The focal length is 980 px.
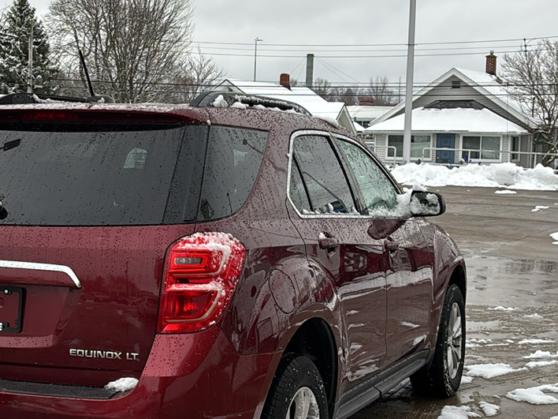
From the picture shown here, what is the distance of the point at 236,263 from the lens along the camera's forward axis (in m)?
3.37

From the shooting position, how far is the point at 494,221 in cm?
1990

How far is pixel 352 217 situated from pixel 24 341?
73.1 inches

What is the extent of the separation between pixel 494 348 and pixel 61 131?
16.6 ft

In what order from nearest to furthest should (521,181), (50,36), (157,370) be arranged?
(157,370)
(521,181)
(50,36)

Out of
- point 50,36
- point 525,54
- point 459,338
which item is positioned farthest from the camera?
point 50,36

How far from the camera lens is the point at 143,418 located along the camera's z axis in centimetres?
319

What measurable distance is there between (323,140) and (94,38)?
4639cm

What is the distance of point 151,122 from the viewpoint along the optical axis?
361 cm

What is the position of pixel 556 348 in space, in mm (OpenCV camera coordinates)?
(2146, 1083, 7915)

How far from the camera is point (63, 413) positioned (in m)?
3.21

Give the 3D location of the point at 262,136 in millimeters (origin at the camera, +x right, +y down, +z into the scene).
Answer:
(-71, -299, 4006)

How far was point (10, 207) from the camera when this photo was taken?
136 inches

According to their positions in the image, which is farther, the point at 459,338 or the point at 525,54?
the point at 525,54

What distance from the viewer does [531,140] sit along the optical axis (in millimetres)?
52031

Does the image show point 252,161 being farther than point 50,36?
No

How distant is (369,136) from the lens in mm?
57082

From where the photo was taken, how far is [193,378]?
3.23 metres

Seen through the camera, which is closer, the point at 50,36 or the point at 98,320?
the point at 98,320

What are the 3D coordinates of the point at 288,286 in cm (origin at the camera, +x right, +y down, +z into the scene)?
(3, 29, 369)

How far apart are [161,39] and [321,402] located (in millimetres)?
46190

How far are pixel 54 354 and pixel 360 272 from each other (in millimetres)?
1670

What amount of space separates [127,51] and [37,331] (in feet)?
153
